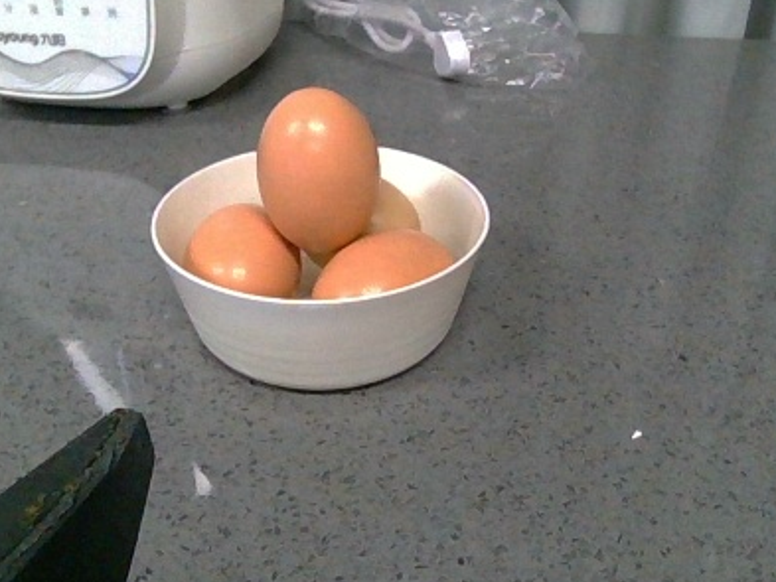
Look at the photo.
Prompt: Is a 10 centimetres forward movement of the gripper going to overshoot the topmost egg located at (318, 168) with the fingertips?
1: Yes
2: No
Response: 2

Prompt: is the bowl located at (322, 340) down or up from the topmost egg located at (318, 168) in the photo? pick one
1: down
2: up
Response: 1

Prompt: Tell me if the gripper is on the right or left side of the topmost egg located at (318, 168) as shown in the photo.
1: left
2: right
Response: 2

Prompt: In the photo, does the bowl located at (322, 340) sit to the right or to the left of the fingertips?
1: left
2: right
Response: 1

